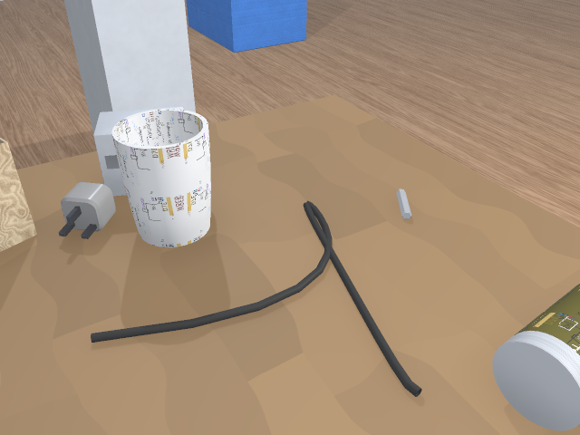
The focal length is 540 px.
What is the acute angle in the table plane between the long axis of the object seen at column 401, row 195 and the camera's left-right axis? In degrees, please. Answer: 88
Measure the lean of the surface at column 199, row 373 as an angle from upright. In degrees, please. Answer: 90
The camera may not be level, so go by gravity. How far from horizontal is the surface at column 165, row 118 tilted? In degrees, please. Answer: 89
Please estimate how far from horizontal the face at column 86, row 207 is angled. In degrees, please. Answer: 89
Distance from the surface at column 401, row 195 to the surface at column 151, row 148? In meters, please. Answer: 0.26
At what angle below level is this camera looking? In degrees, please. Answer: 34
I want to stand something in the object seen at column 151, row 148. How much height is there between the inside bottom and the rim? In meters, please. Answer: 0.10
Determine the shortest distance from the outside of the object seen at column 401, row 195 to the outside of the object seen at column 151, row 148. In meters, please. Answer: 0.19
